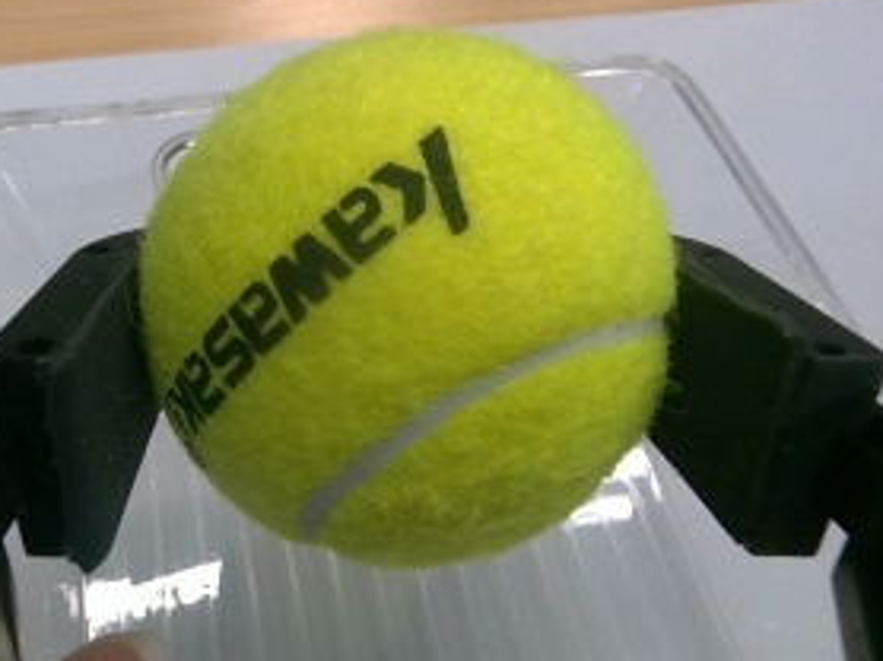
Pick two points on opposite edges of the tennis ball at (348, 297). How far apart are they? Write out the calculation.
Real span ≈ 6.8 cm
Edges: (141, 297), (671, 297)
Span in pixels = 671 - 141 = 530 px
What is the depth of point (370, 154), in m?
0.074
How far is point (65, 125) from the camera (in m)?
0.141
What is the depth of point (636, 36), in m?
0.285
